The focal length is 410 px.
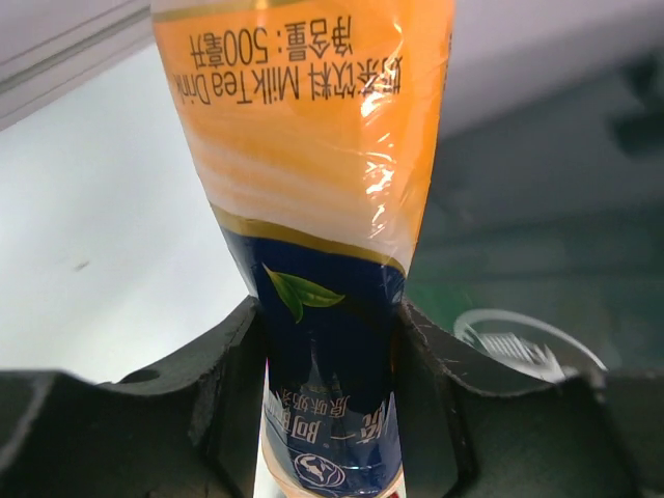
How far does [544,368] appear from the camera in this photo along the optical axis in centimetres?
35.9

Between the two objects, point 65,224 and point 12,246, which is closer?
point 12,246

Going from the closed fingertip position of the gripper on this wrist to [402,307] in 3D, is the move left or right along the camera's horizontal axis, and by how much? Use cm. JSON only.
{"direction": "right", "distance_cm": 2.2}

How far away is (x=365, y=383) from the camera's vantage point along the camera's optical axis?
4.65 inches

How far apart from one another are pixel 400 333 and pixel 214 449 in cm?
5.7

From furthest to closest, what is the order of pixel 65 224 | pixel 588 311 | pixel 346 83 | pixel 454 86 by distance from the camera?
pixel 454 86 → pixel 65 224 → pixel 588 311 → pixel 346 83

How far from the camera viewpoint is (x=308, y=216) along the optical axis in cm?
9.2

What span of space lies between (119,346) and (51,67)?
0.23 m

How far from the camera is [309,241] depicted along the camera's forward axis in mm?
95

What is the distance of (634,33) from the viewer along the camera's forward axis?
36.3 centimetres

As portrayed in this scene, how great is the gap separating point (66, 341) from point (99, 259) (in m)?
0.07

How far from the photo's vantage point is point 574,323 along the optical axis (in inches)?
11.62

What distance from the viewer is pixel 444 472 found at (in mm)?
73

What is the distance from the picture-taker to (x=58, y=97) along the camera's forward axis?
1.026 feet

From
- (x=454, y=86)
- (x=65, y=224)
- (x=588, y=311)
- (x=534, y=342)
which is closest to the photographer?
(x=588, y=311)

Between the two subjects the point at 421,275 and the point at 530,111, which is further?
the point at 530,111

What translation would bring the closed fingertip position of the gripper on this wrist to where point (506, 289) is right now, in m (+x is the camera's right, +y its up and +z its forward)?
(0.135, -0.012, 0.165)

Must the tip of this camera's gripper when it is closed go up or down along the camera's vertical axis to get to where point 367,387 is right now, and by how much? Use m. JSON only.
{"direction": "down", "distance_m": 0.022}

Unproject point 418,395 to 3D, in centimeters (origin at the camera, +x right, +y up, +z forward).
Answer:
(1.9, -3.3, 9.3)

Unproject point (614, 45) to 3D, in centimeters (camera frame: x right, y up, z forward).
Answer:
(26.3, 19.5, 37.8)

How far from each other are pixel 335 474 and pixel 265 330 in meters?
0.06

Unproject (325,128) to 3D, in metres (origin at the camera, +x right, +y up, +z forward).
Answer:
(-0.002, 0.025, 0.083)

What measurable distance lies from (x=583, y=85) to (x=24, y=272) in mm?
497

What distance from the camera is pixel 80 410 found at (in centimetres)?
4.2

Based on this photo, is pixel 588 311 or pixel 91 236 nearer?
pixel 588 311

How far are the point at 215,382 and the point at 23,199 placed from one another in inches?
11.93

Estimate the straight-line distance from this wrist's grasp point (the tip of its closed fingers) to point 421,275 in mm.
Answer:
239
